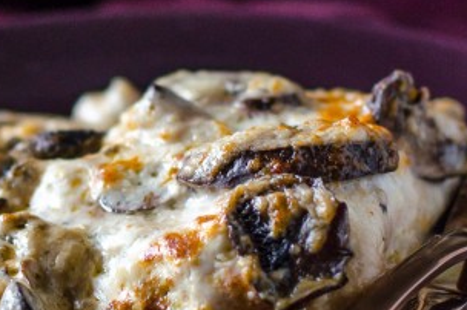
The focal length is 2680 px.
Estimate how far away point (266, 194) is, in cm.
59.3
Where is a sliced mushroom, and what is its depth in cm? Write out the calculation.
Location: (292, 154)
Endpoints: (180, 164), (394, 146)
Span in pixels = √((394 − 180)² + (164 − 146)²) = 215 px
Actual span ≈ 4.9 cm
Depth = focal length × actual span ÷ span in pixels = 2680 × 4.9 ÷ 215 = 61.1 cm
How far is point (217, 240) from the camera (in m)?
0.587
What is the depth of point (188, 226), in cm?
59.5
